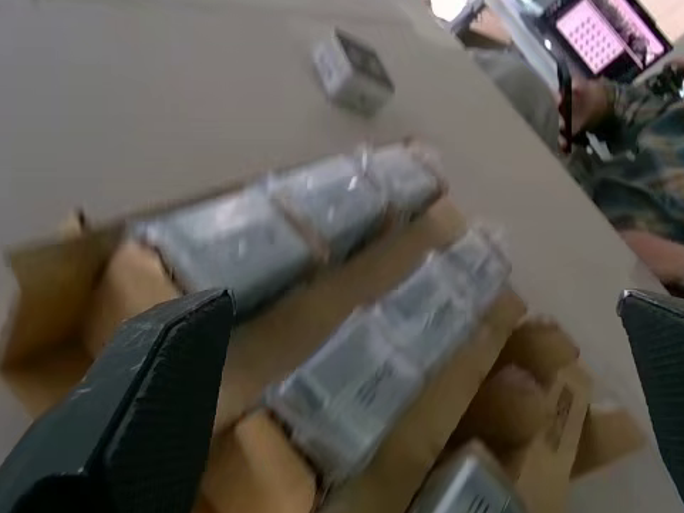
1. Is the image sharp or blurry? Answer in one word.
Blurry
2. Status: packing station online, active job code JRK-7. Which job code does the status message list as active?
The active job code is JRK-7.
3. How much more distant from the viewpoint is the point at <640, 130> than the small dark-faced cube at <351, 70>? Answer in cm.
68.8 centimeters.
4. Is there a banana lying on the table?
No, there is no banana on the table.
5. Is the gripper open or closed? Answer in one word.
Open
